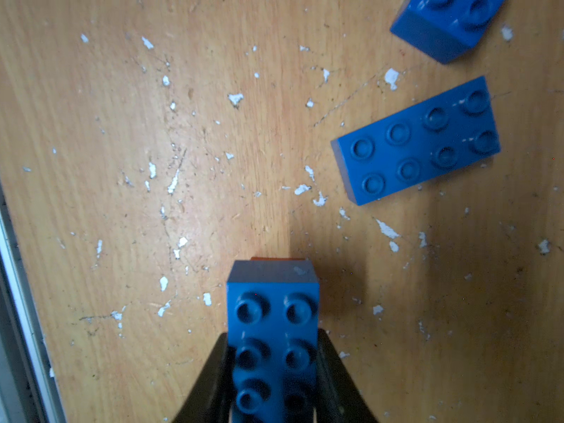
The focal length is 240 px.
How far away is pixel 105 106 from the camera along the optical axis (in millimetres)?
125

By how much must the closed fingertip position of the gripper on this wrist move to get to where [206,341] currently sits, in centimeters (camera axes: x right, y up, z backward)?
(-4.3, -3.0, -5.8)

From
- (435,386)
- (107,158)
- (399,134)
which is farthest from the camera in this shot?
(435,386)

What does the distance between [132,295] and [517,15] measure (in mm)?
248

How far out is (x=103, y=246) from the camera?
5.59 inches

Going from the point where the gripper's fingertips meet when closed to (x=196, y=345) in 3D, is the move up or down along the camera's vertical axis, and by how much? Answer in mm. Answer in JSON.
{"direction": "down", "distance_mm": 33}

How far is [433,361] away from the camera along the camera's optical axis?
0.152m

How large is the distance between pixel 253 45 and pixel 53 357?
23.6 centimetres

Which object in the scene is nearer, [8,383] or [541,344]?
[541,344]

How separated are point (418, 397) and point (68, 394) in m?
0.246

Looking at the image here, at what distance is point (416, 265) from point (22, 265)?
0.277m

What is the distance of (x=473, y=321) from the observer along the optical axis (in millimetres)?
146

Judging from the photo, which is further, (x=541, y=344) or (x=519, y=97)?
(x=541, y=344)

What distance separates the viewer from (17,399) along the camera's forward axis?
175 mm

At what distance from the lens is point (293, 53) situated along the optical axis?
0.391 ft

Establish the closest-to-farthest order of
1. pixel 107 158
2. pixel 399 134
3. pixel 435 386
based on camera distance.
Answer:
pixel 399 134, pixel 107 158, pixel 435 386

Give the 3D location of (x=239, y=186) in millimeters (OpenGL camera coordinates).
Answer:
(-24, 13, -133)

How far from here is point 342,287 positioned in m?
0.143

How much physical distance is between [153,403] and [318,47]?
238 mm

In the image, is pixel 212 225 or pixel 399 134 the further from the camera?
pixel 212 225

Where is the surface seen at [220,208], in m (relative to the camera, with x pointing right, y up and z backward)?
(-0.036, 0.002, -0.135)

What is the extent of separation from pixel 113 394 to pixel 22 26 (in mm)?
224

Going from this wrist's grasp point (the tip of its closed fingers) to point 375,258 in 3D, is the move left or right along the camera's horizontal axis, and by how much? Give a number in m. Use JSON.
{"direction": "right", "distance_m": 0.059}

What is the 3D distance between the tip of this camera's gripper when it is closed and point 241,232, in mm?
60

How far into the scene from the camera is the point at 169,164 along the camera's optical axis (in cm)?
13.1

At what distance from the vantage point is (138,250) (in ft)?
0.465

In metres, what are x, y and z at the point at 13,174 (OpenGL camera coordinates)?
(-0.166, 0.021, -0.134)
